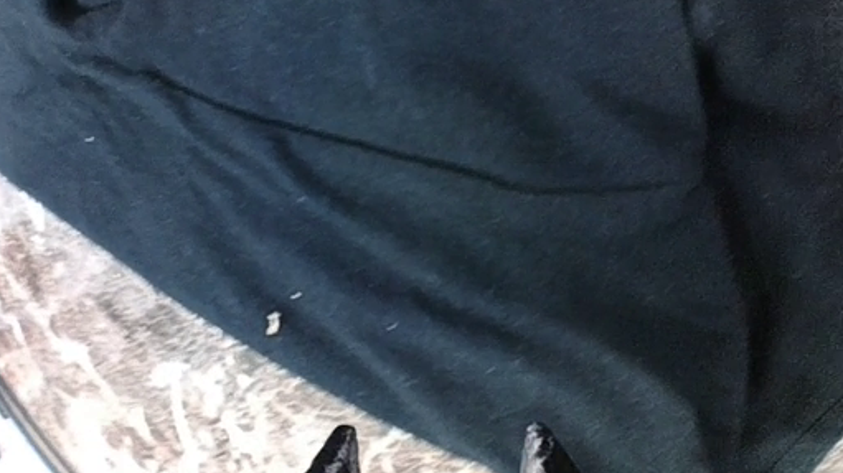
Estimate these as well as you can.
Operator: Should the arm shift up or down, in the image from its camera, to be aimed at the black garment near column 546, row 70?
Robot: Up
Operator: need to line the fingers up with the black garment near column 546, row 70, which way, left or right?
Robot: Right
Operator: Would the gripper still be short of the black garment near column 546, row 70 after advancing 0.03 m in the direction it points? Reply YES or NO.
Robot: YES
